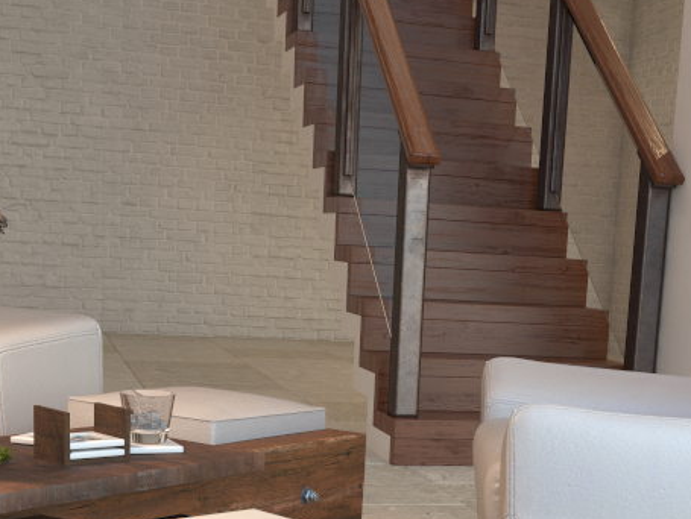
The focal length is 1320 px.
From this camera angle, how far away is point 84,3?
966cm

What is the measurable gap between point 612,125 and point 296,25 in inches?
74.4

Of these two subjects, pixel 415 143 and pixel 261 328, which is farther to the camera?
pixel 261 328

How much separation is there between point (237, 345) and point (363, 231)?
4114 millimetres

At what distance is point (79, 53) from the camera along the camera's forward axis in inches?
380

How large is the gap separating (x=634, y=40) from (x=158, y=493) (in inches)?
349

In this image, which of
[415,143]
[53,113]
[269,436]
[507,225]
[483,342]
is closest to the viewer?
[269,436]

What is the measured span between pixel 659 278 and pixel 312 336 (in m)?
5.48

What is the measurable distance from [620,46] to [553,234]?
5.25 metres

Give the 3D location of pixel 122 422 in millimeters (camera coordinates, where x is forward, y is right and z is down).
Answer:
(2123, -352, 259)

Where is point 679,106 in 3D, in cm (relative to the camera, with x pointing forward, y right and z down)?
(477, 118, -53)

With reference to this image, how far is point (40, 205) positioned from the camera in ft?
31.5

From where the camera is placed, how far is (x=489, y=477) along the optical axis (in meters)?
2.08

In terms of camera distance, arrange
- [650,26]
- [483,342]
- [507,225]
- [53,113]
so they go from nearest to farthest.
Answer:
[483,342]
[507,225]
[53,113]
[650,26]

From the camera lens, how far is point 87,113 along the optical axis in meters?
9.67

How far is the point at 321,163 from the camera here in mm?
5822

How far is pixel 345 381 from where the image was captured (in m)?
7.19

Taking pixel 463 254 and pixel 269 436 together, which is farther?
pixel 463 254

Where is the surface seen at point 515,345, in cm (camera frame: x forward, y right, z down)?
(512, 66, 33)

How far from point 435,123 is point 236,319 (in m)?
4.17

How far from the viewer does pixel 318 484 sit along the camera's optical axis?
8.61ft

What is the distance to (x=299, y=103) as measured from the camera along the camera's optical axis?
6319 mm

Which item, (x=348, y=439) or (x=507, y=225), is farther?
(x=507, y=225)
